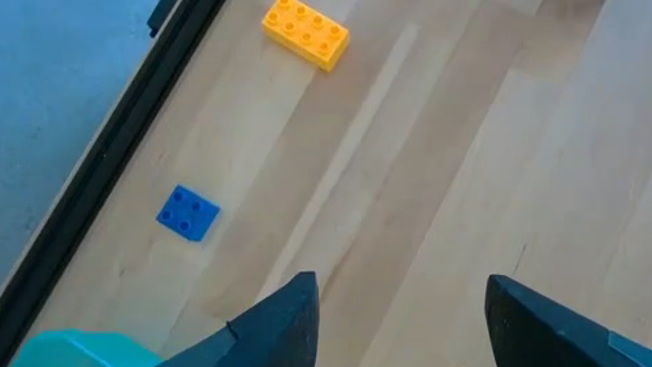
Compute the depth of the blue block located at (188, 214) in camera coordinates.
12.9 inches
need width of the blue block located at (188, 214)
1.4 inches
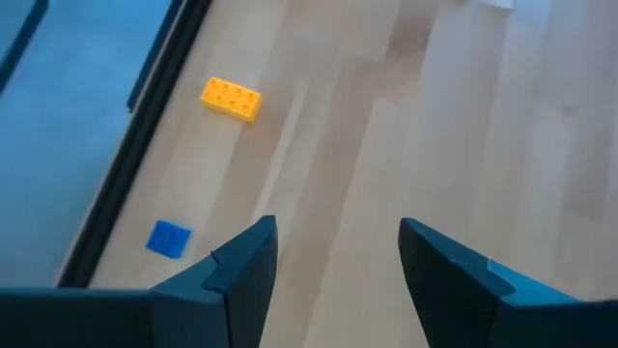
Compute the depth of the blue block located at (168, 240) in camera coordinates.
13.0 inches
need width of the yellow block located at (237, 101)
1.4 inches
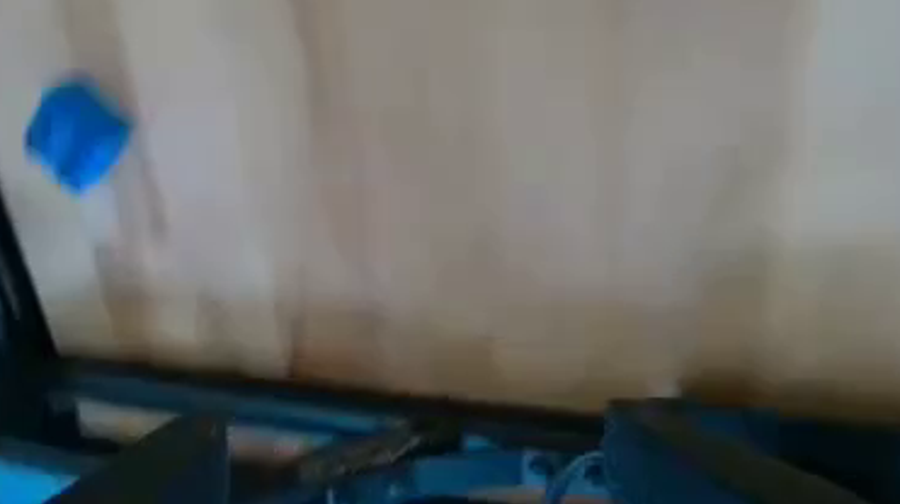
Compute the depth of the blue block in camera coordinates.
12.6 inches
